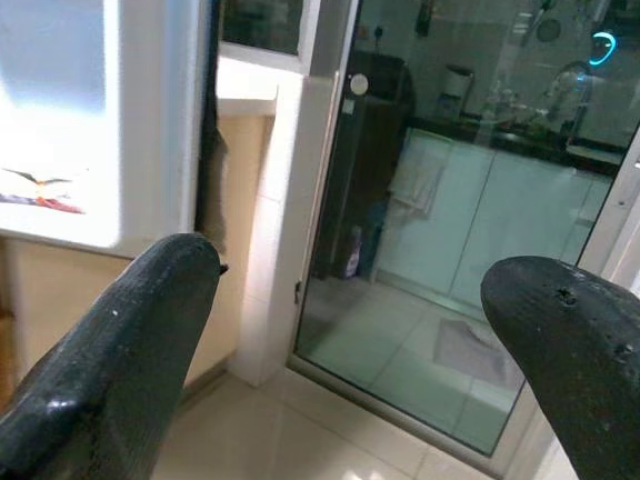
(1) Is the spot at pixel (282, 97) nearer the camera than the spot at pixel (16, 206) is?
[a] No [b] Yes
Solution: a
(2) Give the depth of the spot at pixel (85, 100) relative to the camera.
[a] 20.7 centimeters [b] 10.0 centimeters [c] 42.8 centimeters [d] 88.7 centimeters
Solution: c
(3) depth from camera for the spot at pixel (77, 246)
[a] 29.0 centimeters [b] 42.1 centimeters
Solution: b
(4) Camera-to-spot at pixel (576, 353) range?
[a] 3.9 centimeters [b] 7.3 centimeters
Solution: b
